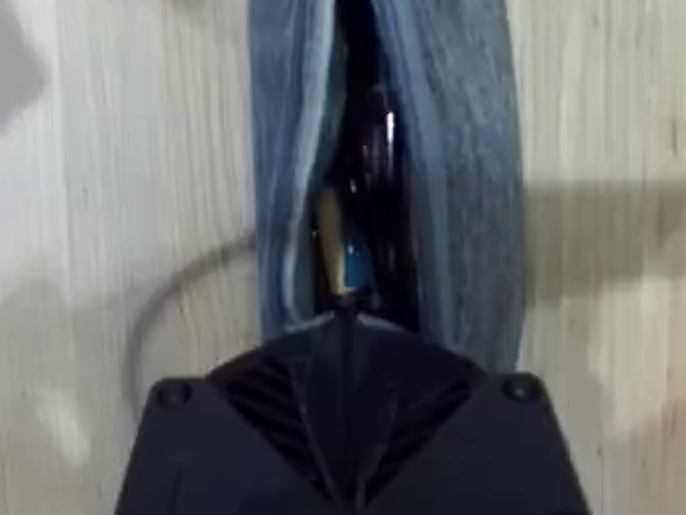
Point (517, 16) lies at roughly 10 in from the camera.
The dark slit at (354, 118) lies at roughly 9 in from the camera.
Point (468, 65) lies at roughly 8 in from the camera.
Point (439, 272) lies at roughly 8 in from the camera.
